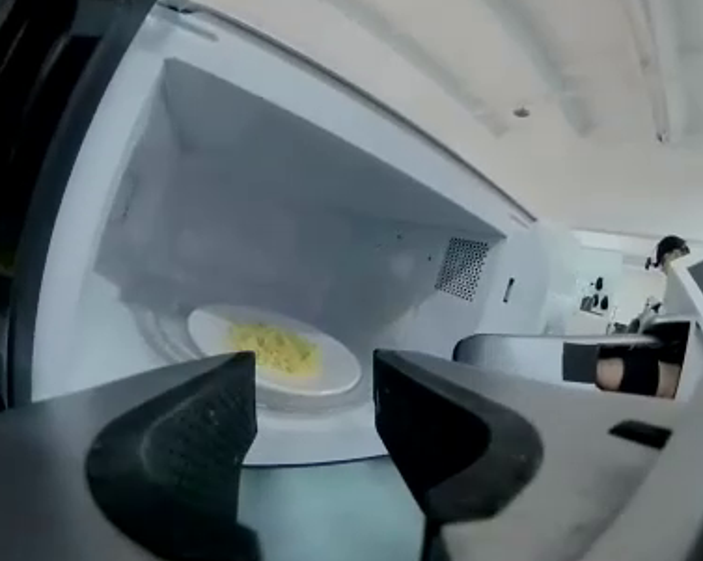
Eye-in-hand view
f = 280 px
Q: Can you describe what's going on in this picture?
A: A two-jawed gripper is in front of an open microwave that has a plate of yellow food inside, with a person partly visible in the background at the right.
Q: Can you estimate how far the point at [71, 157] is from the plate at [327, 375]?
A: About 22.0 cm.
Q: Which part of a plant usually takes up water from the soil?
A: The roots
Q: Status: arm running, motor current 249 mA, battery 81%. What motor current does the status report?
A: 249 mA
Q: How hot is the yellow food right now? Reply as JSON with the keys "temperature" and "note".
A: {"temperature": null, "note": "The photo can't show how hot the food is."}
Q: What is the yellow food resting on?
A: The yellow food is on a white plate.
